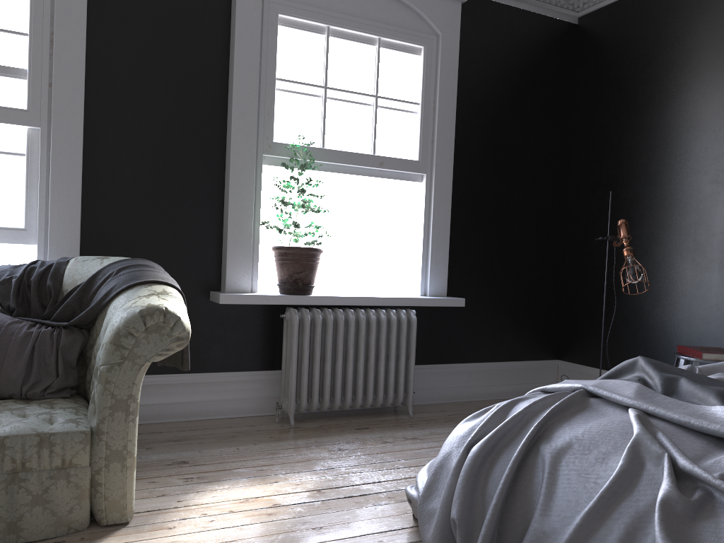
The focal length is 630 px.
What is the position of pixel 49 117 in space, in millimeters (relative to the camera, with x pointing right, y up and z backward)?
(-1933, 1028, -3873)

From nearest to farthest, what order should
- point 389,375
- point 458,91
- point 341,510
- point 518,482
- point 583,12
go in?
point 518,482 → point 341,510 → point 389,375 → point 458,91 → point 583,12

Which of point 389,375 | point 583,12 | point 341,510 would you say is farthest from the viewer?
point 583,12

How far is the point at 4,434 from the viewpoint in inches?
98.1

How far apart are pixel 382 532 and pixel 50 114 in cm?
315

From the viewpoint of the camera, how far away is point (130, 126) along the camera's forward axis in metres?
4.17

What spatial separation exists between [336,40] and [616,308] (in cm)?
318

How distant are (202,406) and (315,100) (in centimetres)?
237

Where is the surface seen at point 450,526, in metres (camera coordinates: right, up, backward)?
(0.32, -0.88, -2.27)

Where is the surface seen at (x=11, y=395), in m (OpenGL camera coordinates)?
(-1.64, -0.52, -2.94)

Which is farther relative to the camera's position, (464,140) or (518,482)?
(464,140)

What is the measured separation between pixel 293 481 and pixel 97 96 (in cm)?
274

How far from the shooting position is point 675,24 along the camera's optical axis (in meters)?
4.90

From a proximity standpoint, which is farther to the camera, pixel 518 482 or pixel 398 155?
pixel 398 155

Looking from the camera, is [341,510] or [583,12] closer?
[341,510]

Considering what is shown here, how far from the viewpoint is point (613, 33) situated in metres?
5.45

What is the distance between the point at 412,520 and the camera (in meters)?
2.86

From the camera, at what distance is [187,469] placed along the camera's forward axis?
3417 millimetres

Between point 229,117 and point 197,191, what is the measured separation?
565 mm

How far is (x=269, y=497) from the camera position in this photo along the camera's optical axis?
307cm

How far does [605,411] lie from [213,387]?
292 centimetres

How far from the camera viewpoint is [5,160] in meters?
3.84

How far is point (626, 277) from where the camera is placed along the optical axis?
423 cm
